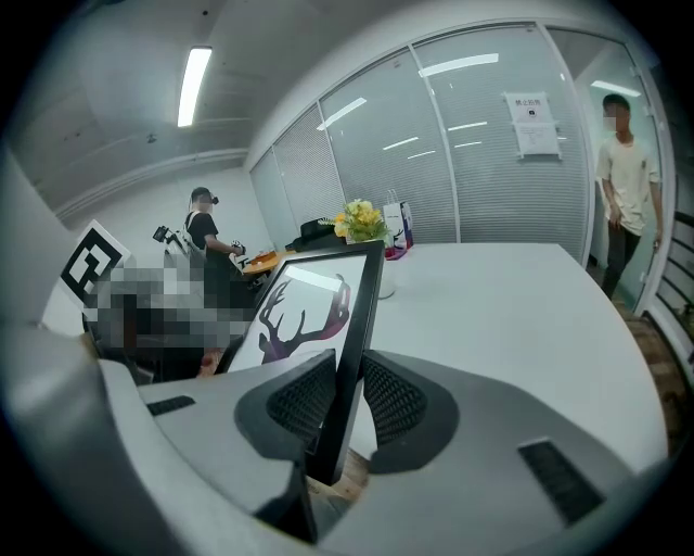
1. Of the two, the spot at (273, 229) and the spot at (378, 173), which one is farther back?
The spot at (273, 229) is more distant.
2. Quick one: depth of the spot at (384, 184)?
It's about 135 cm away.
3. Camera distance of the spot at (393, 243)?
I'd say 86 cm.
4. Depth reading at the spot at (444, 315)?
The depth is 38 cm.
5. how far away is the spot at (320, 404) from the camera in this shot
Depth: 8 cm.
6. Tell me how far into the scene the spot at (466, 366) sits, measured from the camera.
24 cm, roughly.
